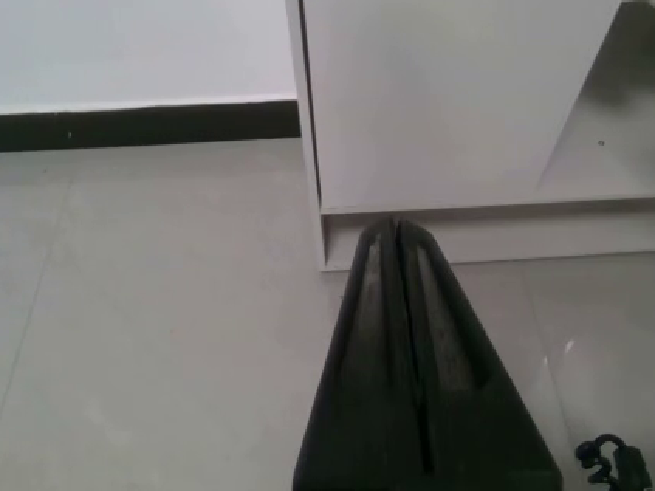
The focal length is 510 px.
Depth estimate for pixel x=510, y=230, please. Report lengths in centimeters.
63.7 centimeters
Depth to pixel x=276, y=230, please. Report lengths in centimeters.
67.2 centimeters
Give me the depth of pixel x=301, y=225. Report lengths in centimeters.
67.5 centimeters
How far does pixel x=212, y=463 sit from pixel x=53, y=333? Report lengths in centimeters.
25.0 centimeters
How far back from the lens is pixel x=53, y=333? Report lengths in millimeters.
603 millimeters
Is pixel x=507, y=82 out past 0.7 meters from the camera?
no
